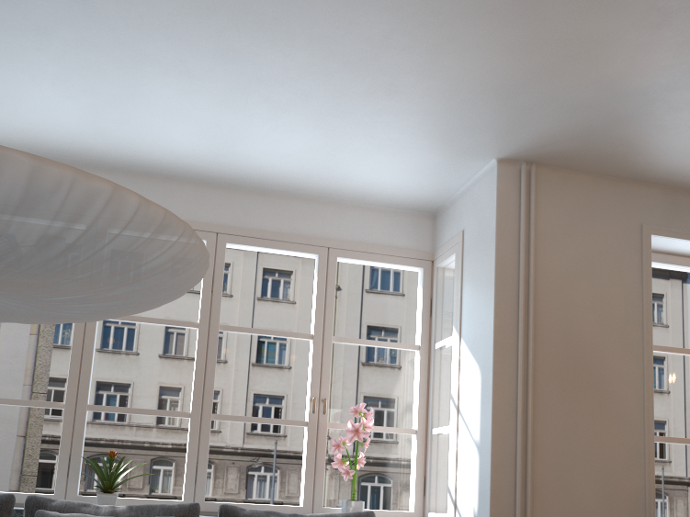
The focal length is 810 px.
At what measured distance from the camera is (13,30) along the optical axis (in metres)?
3.53

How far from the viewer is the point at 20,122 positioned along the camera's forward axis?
173 inches

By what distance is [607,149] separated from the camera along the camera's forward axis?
426 cm

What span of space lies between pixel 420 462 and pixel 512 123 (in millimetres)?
2107

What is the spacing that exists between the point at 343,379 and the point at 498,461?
51731mm

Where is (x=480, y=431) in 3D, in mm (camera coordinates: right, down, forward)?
(713, 903, 4177)

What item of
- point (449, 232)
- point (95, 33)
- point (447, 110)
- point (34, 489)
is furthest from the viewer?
point (34, 489)

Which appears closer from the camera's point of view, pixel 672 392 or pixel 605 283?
pixel 605 283

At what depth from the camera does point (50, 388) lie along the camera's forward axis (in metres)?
57.7

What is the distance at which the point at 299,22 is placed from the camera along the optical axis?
3340 mm

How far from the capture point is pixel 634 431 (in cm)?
425

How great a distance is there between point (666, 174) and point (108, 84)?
2.96 m

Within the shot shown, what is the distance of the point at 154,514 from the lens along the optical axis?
12.7 ft

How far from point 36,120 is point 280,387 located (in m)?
54.4

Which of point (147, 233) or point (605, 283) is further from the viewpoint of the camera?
point (605, 283)

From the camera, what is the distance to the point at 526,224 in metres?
4.41

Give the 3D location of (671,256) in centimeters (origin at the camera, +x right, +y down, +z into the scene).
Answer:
(196, -1, 487)

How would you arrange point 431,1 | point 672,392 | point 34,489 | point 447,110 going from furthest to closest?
point 34,489, point 672,392, point 447,110, point 431,1

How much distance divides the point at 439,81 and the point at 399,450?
169 feet

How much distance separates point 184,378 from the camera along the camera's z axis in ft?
191

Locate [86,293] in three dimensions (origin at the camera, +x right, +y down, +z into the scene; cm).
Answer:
(-70, 10, 223)

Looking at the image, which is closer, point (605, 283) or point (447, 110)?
point (447, 110)

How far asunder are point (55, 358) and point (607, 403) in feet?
193
